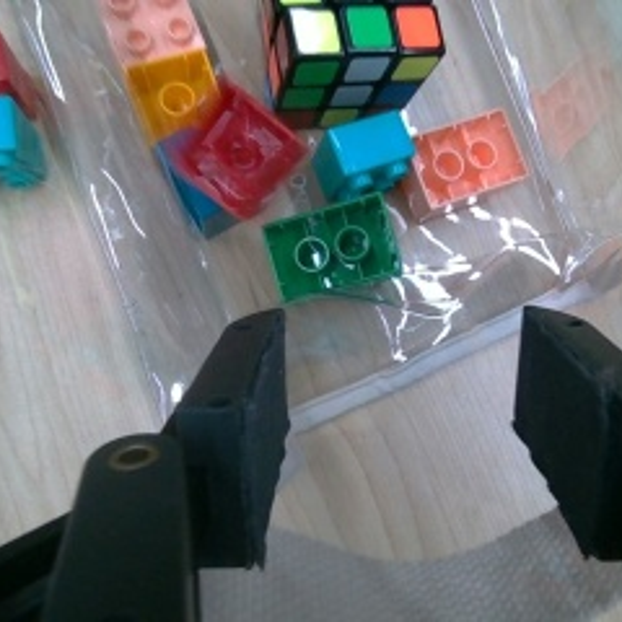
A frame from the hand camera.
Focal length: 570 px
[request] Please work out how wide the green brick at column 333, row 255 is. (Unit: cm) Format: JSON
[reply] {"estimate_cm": 3.2}
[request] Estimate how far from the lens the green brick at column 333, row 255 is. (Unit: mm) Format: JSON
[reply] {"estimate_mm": 216}
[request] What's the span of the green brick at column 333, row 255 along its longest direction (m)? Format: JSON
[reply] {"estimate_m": 0.046}
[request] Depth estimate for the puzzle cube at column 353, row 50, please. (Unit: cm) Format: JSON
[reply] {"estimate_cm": 18.6}
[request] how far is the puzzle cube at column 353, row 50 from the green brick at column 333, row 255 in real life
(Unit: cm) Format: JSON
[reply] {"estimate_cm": 7.2}
